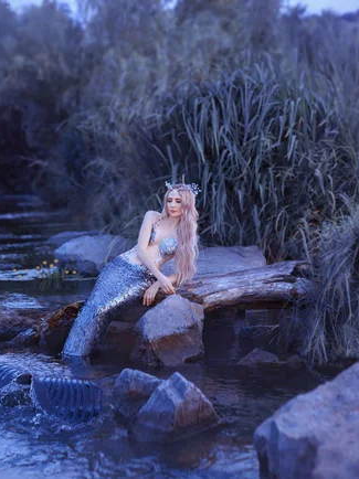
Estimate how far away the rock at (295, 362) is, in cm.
570.7
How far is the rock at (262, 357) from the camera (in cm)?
584.0
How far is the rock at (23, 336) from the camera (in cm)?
662.1
